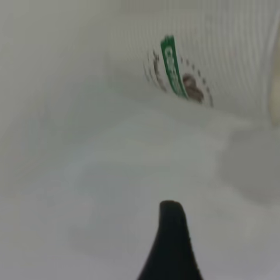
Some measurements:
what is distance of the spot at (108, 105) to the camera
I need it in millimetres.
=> Roughly 356 millimetres.
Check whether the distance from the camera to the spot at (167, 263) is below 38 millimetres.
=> Nope.
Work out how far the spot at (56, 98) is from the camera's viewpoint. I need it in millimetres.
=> That's 386 millimetres.
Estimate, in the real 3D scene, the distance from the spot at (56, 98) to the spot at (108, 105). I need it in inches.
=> Close to 2.6 inches.
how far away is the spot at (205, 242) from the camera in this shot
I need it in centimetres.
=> It's roughly 32.5 centimetres from the lens.
